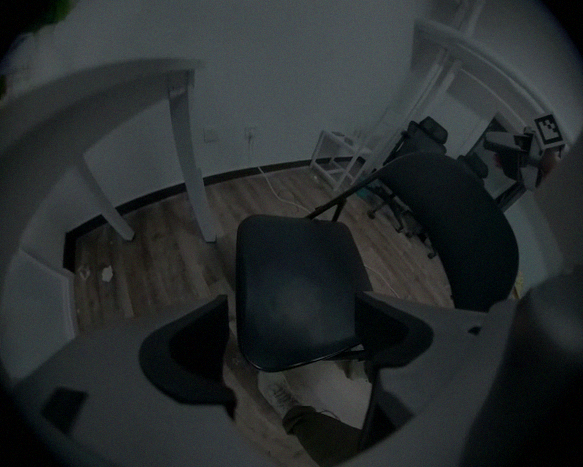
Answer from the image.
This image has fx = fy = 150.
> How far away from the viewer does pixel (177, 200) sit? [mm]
811 mm.
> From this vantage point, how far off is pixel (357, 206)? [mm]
1361 mm.
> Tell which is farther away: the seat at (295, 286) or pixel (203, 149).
Pixel (203, 149).
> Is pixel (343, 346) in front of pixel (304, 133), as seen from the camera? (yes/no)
Yes.
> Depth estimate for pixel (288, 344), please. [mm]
267 mm.
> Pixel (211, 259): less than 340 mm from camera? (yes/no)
No.
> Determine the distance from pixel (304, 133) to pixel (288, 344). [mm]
1378 mm.
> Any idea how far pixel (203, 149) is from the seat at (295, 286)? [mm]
918 mm.
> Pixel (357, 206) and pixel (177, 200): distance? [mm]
1530 mm.
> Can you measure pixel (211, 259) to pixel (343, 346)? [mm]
695 mm.
